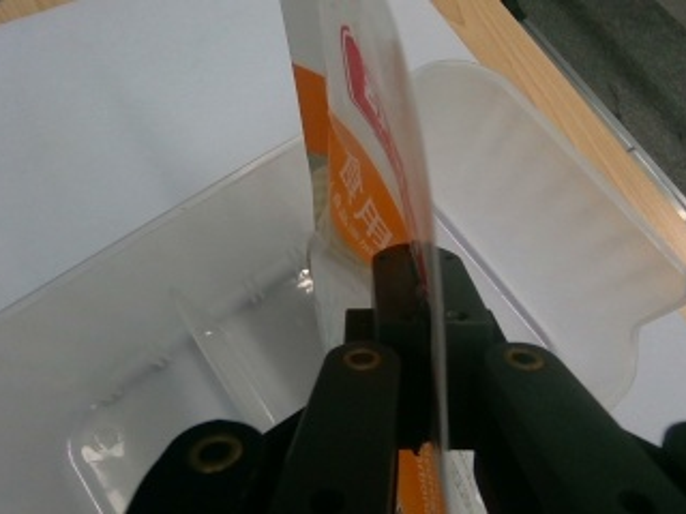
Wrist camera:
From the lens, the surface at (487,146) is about 20.1cm away.
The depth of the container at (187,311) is 20.8cm.
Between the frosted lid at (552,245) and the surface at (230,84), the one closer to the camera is the frosted lid at (552,245).
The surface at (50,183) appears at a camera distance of 24.9cm.
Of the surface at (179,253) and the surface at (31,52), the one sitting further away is the surface at (31,52).
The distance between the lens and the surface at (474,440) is 7.2cm.
